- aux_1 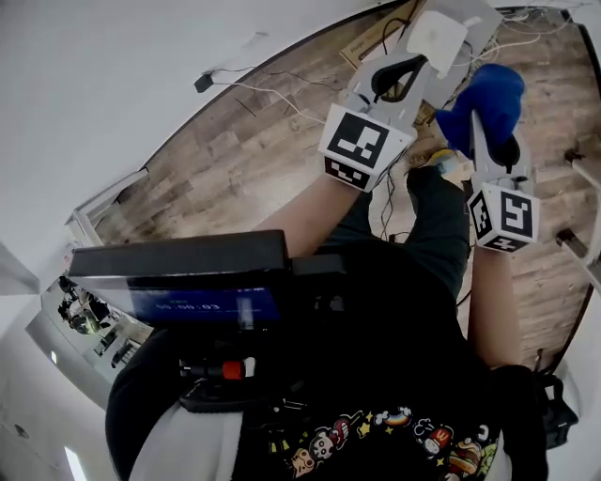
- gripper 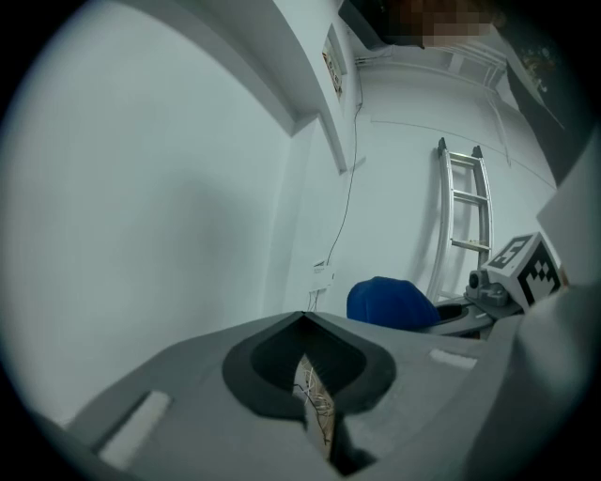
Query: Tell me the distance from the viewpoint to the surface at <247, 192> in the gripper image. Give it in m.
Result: 0.460 m
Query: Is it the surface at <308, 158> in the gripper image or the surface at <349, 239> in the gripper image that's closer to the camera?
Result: the surface at <308, 158> in the gripper image
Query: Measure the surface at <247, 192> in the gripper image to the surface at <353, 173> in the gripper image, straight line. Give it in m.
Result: 1.140 m
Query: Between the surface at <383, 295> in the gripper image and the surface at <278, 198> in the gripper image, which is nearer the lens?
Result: the surface at <383, 295> in the gripper image
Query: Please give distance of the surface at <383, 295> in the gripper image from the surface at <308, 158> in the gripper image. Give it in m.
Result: 0.615 m
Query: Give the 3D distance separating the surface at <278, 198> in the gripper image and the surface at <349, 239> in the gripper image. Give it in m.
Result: 0.864 m
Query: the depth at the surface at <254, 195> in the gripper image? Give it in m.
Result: 0.495 m
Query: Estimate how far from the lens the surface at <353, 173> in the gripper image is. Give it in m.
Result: 1.238 m
